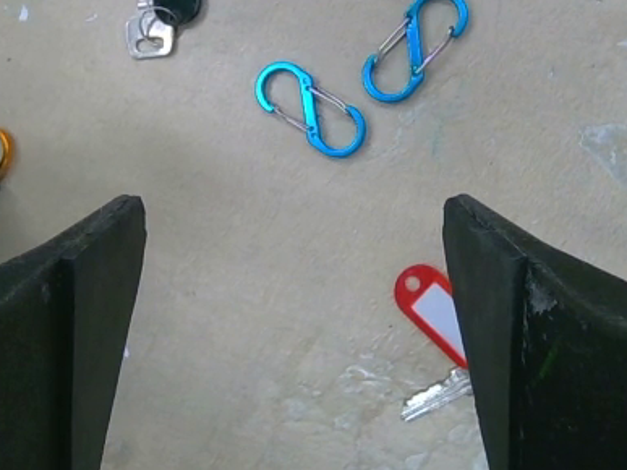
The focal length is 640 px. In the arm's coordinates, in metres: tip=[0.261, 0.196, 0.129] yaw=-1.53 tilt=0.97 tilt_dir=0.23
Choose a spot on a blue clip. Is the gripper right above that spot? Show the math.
Blue clip: at (407, 31)
Spot straight below the gripper: (369, 193)
Gap right in the image ~ 0.018 m
Gap up in the image ~ 0.064 m
Image right, in the arm's axes = (cos(yaw), sin(yaw)) = (cos(-1.53), sin(-1.53)) = (0.041, -0.999)
Image up, in the arm's axes = (-sin(yaw), cos(yaw)) = (0.999, 0.041)
Move = gap right * image right + gap up * image up = 0.018 * (0.041, -0.999) + 0.064 * (0.999, 0.041) = (0.065, -0.015) m
New position = tip + move = (0.261, 0.196) + (0.065, -0.015) = (0.326, 0.181) m
Length of the move = sqrt(0.065**2 + (-0.015)**2) = 0.067 m
Lined up (within 0.02 m)? 0.067 >= 0.02, so no
